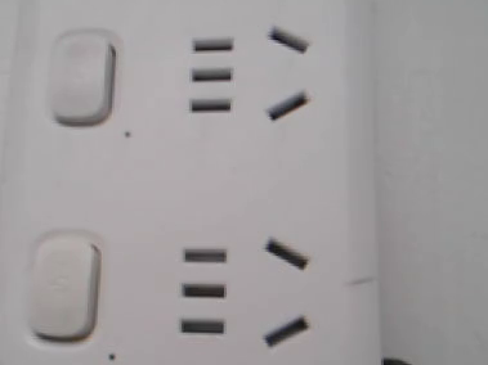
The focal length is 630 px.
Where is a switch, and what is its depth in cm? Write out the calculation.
Location: (81, 75)
Opposite edges: (82, 31), (82, 125)
Span in the image = 125 - 31 = 94 px
True span: about 1.9 cm
Distance = focal length * true span / span in the image = 630 * 1.9 / 94 = 12.7 cm
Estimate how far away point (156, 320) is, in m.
0.109
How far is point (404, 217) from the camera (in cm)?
14.3
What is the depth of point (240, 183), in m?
0.114
